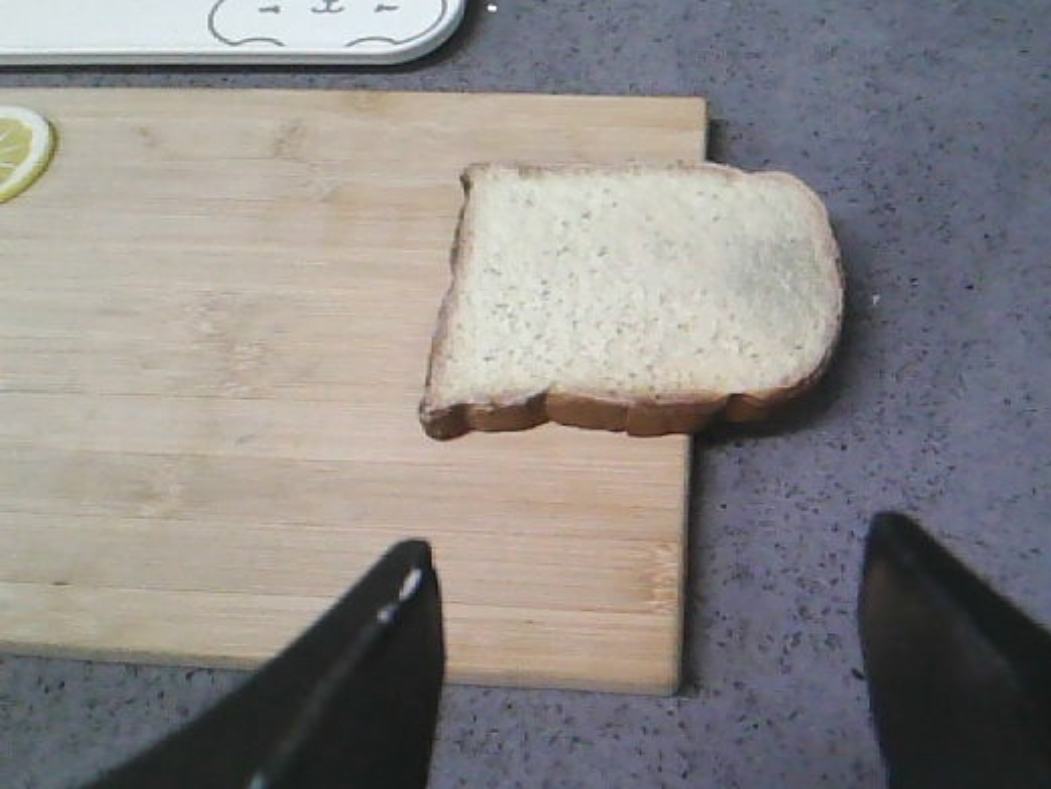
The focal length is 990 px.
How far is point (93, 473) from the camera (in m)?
0.331
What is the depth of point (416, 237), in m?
0.382
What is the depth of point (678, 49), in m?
0.457
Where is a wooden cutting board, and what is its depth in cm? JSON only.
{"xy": [226, 257], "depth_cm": 38.0}
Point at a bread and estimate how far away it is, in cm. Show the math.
Pixel: (630, 297)
Edges: (443, 302), (843, 298)
Span in pixels = sqrt((843 - 443)^2 + (302 - 298)^2) = 400 px
Actual span: about 13.6 cm
Distance = focal length * actual span / span in pixels = 990 * 13.6 / 400 = 33.7 cm
